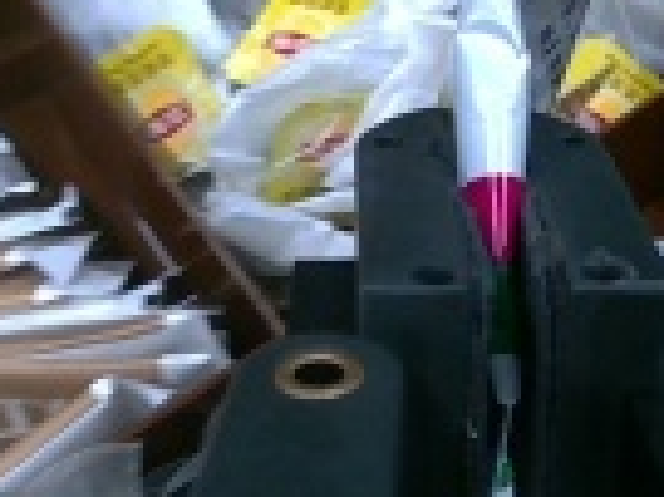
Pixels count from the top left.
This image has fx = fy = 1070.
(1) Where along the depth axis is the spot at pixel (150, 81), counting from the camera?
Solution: 23.8 centimetres
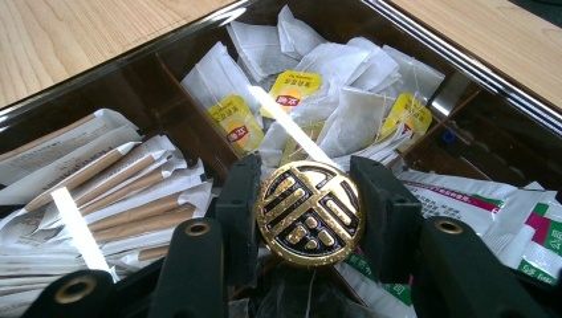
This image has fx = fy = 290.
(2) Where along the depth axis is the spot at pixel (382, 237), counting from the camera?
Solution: 7.3 centimetres
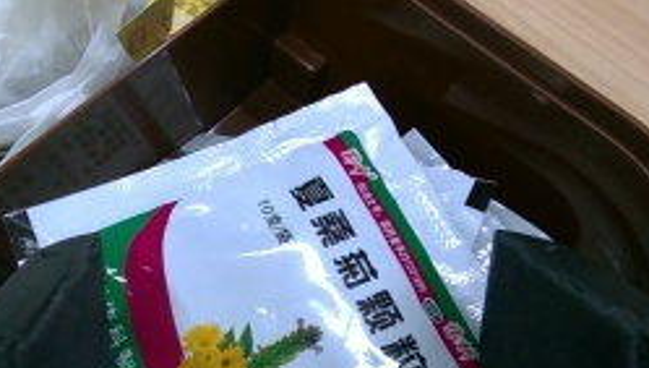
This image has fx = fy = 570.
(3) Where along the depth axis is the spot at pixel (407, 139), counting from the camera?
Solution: 15.4 centimetres
